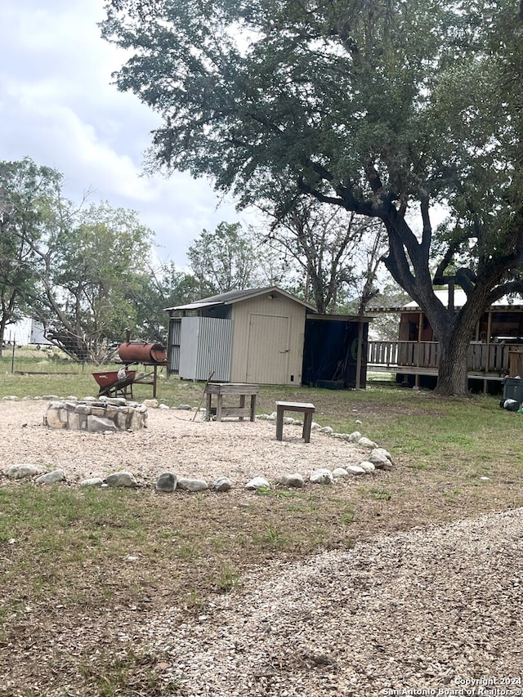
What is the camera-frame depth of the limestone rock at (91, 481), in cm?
535.2
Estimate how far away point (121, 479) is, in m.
5.379
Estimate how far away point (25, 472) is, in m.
5.547
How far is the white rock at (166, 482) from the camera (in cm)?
533.2
